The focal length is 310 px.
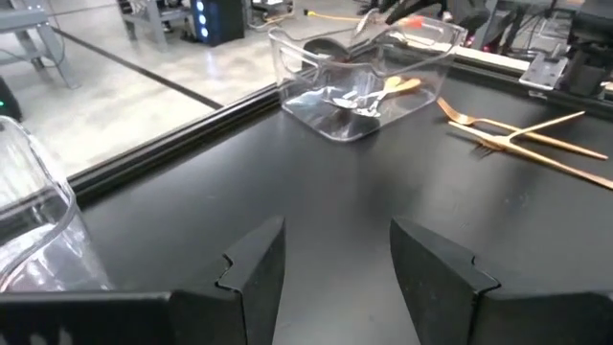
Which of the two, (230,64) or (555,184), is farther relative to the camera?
(230,64)

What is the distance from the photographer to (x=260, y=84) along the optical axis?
2.399 metres

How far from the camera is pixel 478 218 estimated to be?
30.4 centimetres

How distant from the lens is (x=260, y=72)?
257.6 centimetres

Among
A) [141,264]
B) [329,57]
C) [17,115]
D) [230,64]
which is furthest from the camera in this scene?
[230,64]

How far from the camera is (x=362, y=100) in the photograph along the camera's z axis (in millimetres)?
374

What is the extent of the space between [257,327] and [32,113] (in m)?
2.689

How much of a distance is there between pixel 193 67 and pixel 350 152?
8.646 feet

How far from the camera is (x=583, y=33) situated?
1.477 feet

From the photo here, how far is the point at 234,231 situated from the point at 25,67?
10.947ft

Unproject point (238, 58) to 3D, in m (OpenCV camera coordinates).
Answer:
(-0.637, -1.051, 2.792)

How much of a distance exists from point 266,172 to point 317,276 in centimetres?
14.4

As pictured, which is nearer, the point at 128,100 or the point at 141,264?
the point at 141,264

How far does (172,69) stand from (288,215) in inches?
106.91

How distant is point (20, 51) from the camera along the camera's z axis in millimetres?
2340

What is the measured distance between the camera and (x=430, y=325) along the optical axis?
0.257 feet

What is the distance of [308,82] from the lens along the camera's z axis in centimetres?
37.9

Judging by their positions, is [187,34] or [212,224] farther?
[187,34]

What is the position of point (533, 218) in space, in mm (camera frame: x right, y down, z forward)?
(223, 42, 305)

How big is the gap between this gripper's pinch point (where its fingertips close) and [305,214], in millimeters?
197

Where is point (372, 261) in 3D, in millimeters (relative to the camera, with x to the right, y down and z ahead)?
(53, 73, 265)

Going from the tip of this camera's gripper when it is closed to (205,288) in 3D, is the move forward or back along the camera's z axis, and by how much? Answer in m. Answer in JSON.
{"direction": "back", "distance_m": 0.051}

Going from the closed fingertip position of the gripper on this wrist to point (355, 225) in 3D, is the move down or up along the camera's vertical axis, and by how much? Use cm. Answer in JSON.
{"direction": "down", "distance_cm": 2.8}

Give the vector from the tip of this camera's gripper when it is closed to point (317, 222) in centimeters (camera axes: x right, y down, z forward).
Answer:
(-0.3, 2.6, 18.7)

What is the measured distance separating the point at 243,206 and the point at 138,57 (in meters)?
3.082

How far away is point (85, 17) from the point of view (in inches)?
145.38

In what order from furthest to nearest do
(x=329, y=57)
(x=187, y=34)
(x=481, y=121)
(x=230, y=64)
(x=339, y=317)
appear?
(x=187, y=34) > (x=230, y=64) > (x=329, y=57) > (x=481, y=121) > (x=339, y=317)
